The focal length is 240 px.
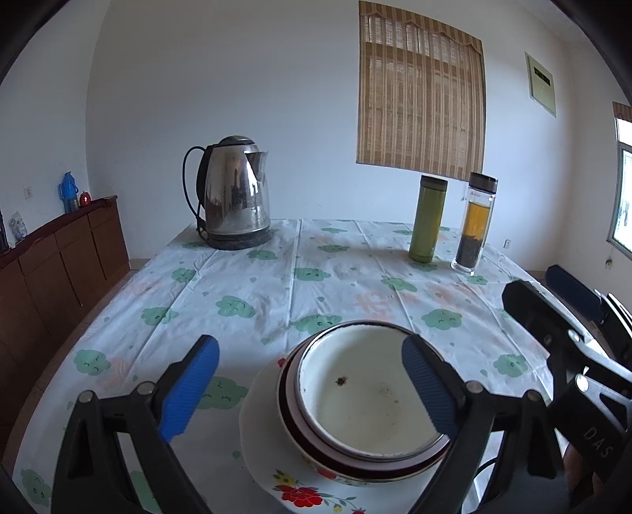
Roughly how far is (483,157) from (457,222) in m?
0.663

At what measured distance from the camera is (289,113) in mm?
1431

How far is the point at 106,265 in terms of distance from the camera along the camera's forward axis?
1.588 meters

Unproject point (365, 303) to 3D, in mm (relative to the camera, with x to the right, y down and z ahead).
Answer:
(84, 48, 352)

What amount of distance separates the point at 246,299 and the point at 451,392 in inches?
12.71

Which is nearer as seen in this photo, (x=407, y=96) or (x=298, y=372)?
(x=298, y=372)

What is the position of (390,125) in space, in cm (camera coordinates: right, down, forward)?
(61.3, -108.4, 150.5)

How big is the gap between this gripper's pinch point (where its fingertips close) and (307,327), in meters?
0.173

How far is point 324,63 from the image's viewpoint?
4.080 feet

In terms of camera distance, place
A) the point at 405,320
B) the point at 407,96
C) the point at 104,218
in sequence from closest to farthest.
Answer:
the point at 405,320, the point at 407,96, the point at 104,218

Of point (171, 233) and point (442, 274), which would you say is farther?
point (171, 233)

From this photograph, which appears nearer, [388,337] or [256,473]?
[256,473]

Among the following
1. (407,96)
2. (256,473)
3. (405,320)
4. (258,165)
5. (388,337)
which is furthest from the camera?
(407,96)

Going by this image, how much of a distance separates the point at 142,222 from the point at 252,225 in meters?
1.905

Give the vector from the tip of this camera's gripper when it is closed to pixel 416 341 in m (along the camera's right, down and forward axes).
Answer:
(0.047, -0.004, -0.036)

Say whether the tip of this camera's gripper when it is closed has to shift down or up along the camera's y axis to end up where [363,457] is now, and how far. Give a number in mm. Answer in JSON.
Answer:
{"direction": "down", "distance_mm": 55}

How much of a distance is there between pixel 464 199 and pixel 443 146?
49.9 cm

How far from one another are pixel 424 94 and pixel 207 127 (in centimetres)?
168.0

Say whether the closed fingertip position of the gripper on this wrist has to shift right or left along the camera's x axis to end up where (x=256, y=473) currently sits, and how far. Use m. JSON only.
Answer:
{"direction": "left", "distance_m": 0.033}

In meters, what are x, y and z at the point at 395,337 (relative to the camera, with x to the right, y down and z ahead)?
(0.066, 0.050, 0.171)

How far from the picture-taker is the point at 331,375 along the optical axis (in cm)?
17.2

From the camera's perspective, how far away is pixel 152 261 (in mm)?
449

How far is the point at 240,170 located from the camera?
18.39 inches

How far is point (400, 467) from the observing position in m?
0.083

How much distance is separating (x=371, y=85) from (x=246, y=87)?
2.966ft

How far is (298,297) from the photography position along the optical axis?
1.189 feet

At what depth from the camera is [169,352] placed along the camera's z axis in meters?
0.243
